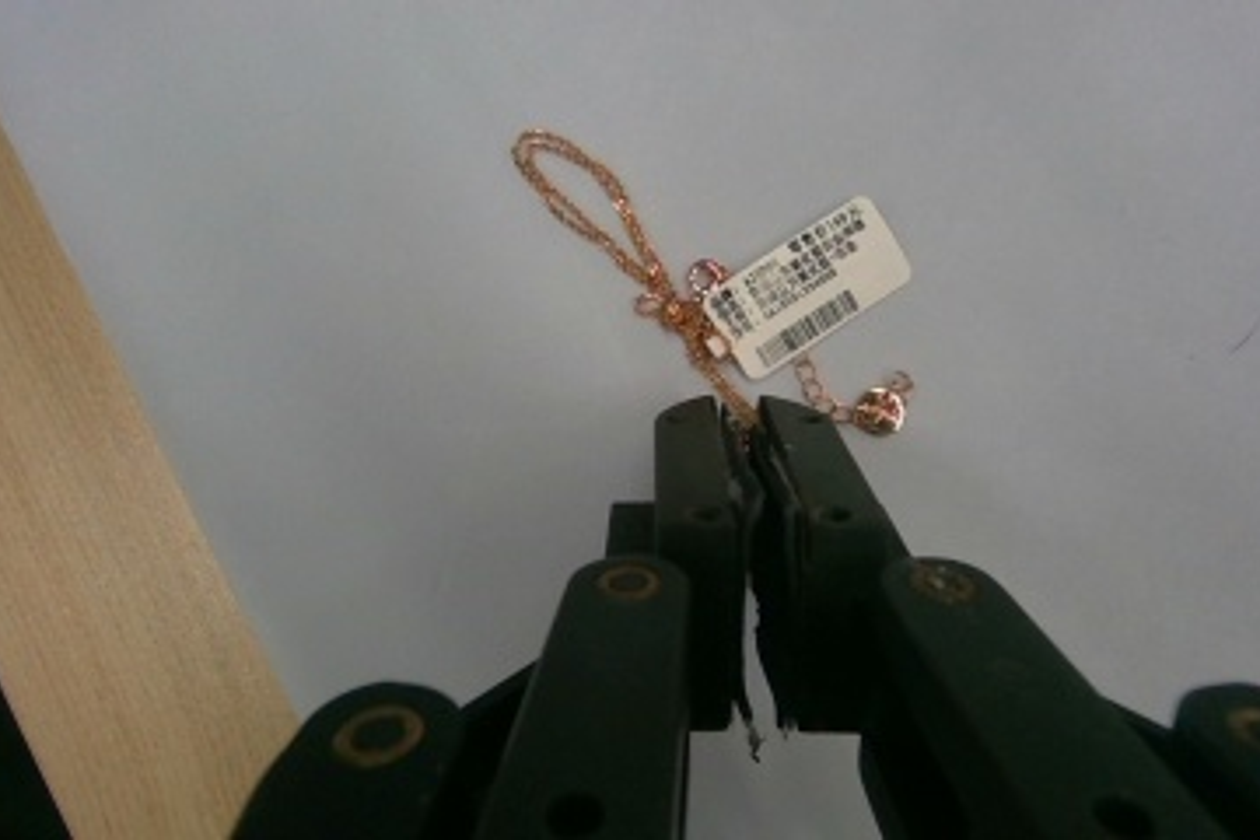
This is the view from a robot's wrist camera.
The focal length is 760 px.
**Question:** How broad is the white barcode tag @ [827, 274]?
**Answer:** 1.5cm

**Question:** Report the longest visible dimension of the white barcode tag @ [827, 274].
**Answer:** 3.1cm

